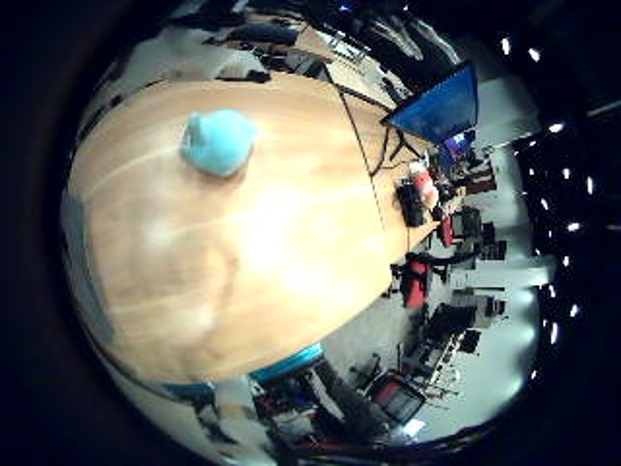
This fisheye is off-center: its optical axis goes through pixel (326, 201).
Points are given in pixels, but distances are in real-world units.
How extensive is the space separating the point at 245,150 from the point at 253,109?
168 millimetres

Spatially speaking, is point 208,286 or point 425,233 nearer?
point 208,286

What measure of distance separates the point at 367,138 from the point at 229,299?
67.6cm

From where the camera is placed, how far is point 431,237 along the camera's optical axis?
2.085 meters

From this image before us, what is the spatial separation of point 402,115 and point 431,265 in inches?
38.18

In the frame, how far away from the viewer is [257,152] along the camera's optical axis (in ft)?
0.895

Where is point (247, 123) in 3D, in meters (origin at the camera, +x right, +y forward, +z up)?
(-0.122, 0.197, 0.148)

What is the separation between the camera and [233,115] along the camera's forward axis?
176 mm

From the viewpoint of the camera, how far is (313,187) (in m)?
0.330

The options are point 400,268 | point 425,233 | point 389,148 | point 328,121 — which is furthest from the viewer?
point 400,268

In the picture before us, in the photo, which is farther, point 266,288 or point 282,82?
point 282,82

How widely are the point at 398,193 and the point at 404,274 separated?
69.5 centimetres

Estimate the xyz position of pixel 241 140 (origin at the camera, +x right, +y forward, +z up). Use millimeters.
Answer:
(-122, 188, 110)

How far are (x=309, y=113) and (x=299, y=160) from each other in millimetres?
161

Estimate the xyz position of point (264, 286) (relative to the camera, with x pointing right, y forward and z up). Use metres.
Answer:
(-0.108, 0.247, -0.137)

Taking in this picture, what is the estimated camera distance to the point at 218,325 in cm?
18.6

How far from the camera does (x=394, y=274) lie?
1.271 meters

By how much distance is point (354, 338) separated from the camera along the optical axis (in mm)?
1192

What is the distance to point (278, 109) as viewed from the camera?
309 millimetres

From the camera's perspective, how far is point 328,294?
31.3cm

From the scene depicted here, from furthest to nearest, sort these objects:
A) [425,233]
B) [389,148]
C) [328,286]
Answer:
[425,233] > [389,148] > [328,286]

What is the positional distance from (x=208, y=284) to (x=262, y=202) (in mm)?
182

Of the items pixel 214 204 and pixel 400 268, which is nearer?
pixel 214 204
